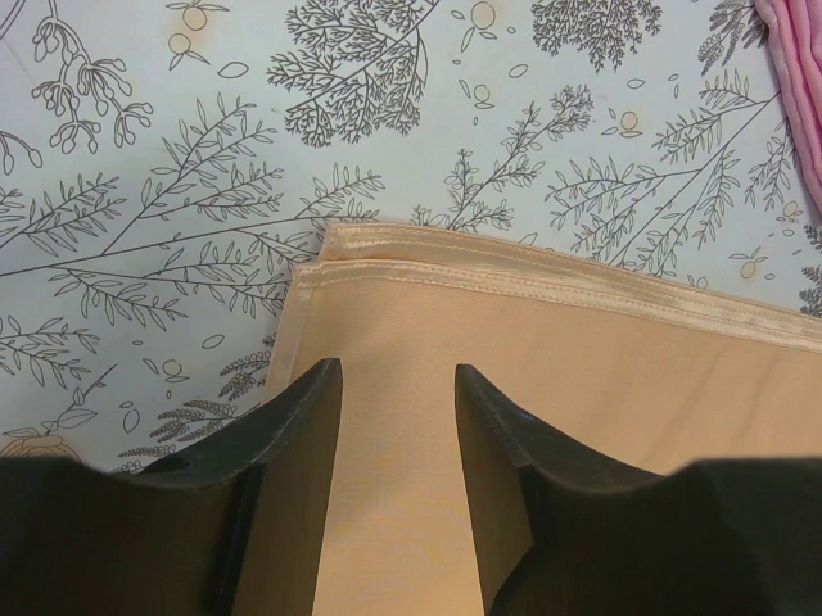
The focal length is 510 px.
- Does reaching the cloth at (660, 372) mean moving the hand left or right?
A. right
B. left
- A
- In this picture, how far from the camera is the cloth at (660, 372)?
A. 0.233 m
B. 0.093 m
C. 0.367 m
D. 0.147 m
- A
